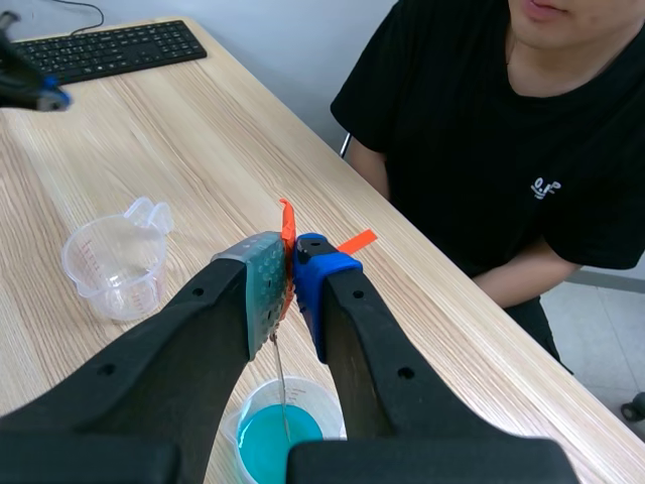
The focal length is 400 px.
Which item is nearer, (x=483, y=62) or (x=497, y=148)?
(x=483, y=62)

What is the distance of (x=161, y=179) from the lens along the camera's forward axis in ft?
1.829

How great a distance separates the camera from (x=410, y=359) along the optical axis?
6.9cm

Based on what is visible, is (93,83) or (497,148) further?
(93,83)

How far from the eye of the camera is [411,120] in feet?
2.034

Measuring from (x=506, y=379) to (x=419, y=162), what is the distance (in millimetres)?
351

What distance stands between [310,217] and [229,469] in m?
0.325

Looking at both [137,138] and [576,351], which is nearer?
[137,138]

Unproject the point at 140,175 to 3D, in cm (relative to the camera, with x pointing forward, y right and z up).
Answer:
(55.4, -26.6, 9.0)

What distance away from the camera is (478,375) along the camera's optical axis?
1.536 ft

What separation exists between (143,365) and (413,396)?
0.044 m

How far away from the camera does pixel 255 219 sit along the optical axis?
21.51 inches

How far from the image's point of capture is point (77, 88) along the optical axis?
63.9cm

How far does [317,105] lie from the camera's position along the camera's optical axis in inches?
38.85

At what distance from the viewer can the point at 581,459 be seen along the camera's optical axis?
1.413ft

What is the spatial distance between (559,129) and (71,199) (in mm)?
640

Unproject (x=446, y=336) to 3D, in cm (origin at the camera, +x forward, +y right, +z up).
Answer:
(49.1, 14.7, -12.0)

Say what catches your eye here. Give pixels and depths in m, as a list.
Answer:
- blue liquid cup [279, 428]: 0.366 m
- black keyboard [111, 45]: 0.698 m
